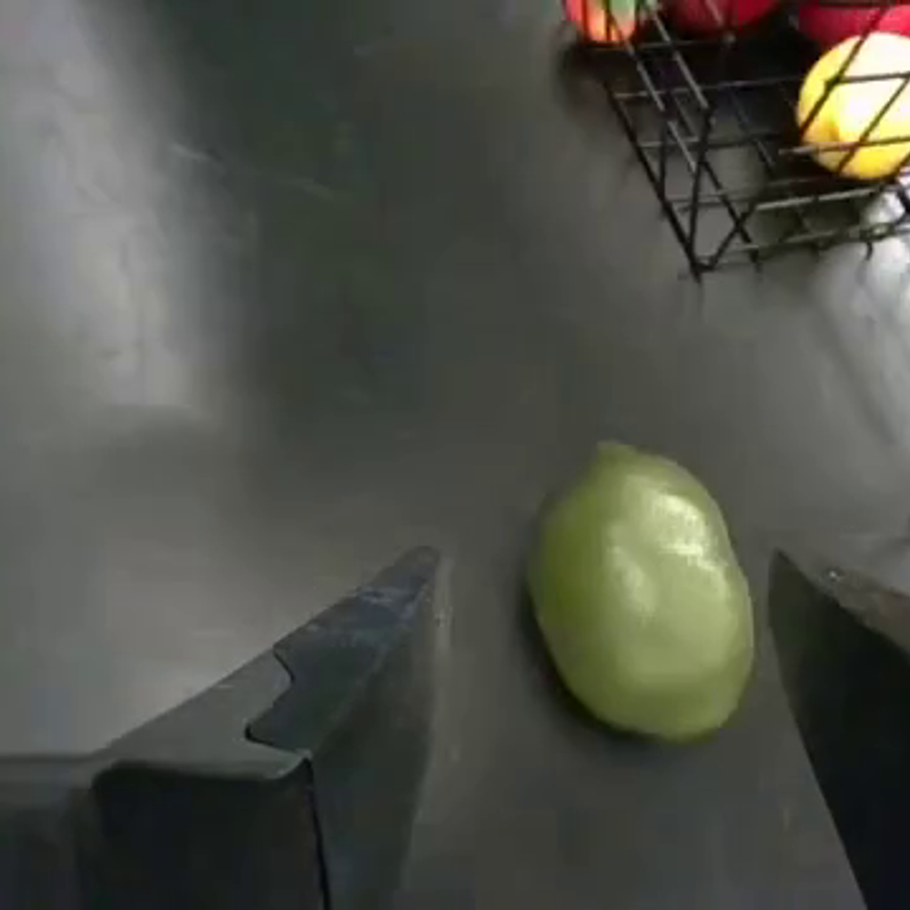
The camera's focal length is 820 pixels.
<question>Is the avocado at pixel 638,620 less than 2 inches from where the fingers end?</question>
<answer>no</answer>
